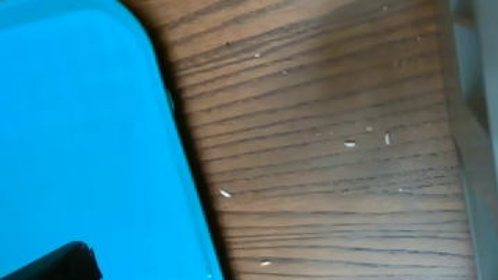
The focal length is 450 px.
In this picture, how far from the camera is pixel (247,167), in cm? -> 26.2 centimetres.
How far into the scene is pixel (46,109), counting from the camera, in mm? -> 294 millimetres.
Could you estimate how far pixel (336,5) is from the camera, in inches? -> 8.5 inches.
